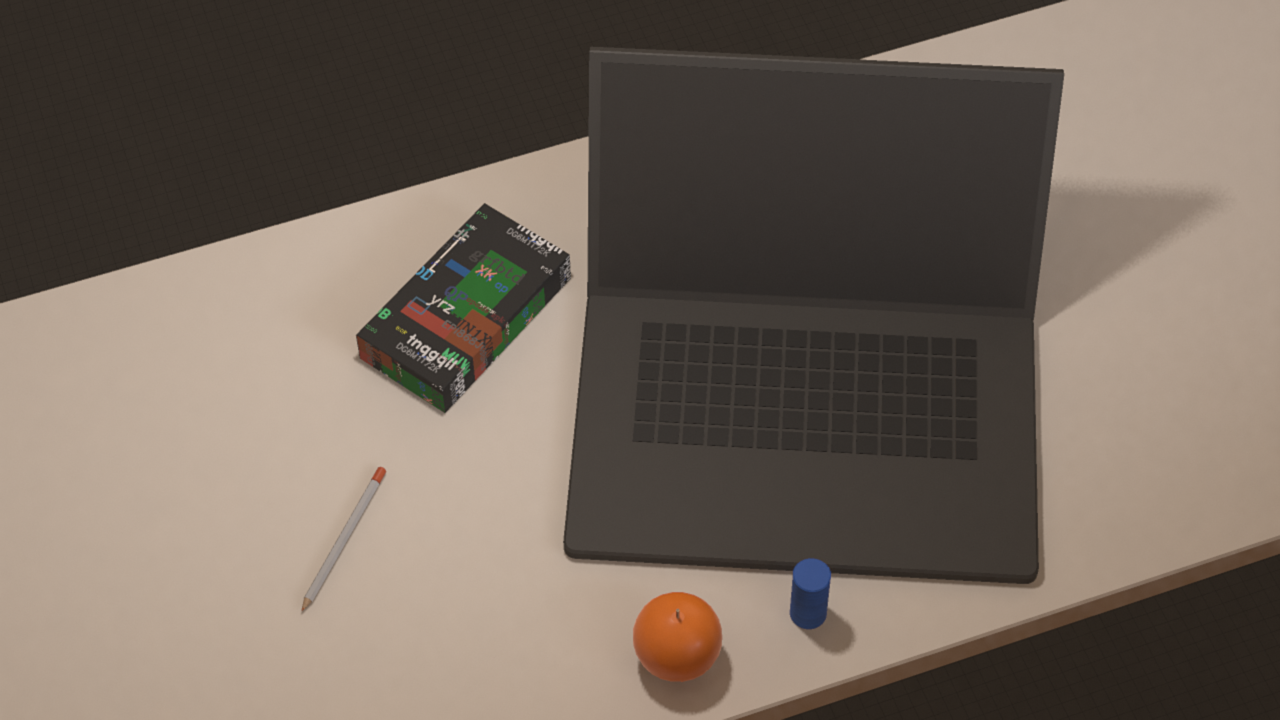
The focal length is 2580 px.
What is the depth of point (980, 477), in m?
1.956
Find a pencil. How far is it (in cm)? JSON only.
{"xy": [343, 537], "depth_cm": 193.6}
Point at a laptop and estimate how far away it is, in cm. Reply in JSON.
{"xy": [812, 314], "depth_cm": 204.1}
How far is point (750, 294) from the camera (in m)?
2.043
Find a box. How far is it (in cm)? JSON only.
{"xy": [464, 307], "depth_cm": 202.0}
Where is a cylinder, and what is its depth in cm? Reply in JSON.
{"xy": [810, 593], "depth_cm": 185.1}
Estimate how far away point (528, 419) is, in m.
2.002
